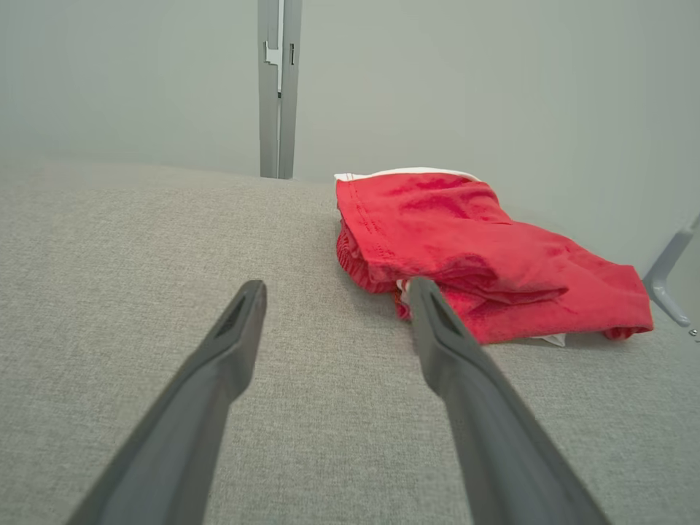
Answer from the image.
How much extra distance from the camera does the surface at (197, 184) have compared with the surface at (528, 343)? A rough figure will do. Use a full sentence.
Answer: Measured from the camera, the surface at (197, 184) sits behind the surface at (528, 343) by 14 cm.
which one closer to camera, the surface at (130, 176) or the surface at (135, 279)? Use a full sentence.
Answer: In the comparison between the surface at (130, 176) and the surface at (135, 279), the closer to the camera is the surface at (135, 279).
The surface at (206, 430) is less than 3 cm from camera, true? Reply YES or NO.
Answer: NO.
